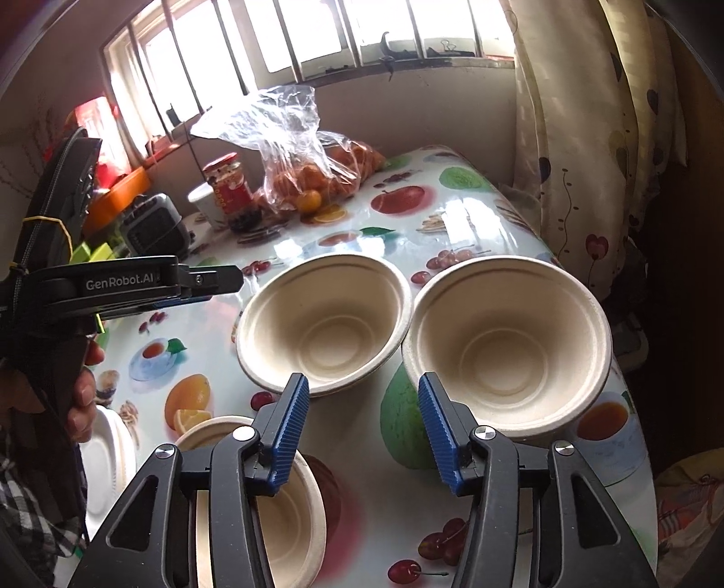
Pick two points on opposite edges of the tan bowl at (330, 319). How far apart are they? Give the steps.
Actual size ≈ 12.8 cm
Opposite edges: (239, 363), (408, 286)
Size in pixels = √((408 - 239)² + (363 - 286)²) = 186 px
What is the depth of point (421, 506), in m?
0.134
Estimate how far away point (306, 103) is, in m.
0.399
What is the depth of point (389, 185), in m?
0.437
